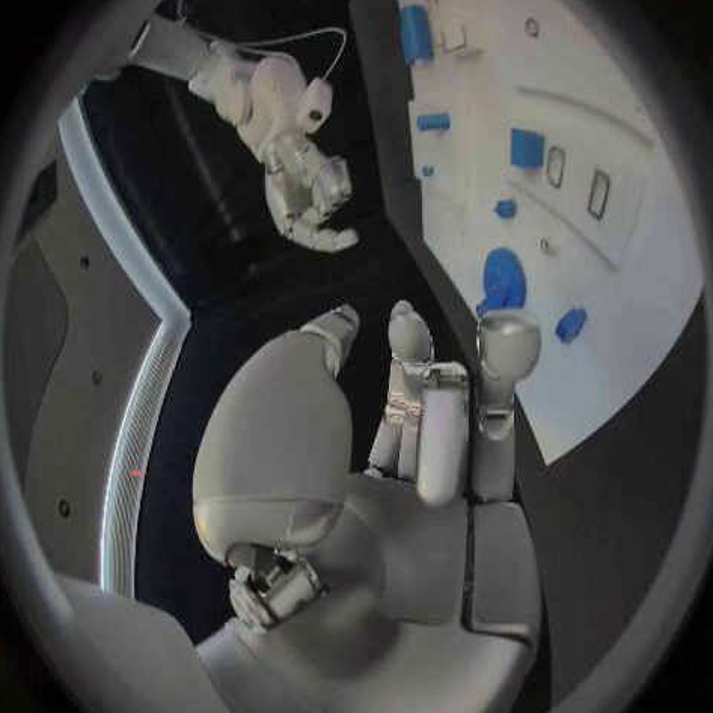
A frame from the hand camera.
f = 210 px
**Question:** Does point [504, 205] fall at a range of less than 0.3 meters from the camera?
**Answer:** Yes

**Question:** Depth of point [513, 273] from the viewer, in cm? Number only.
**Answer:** 14.9

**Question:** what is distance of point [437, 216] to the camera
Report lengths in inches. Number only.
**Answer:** 11.3

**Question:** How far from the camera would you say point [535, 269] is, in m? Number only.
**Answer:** 0.127

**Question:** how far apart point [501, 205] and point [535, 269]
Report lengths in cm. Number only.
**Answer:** 5.5

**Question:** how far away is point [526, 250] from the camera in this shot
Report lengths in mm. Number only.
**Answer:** 132

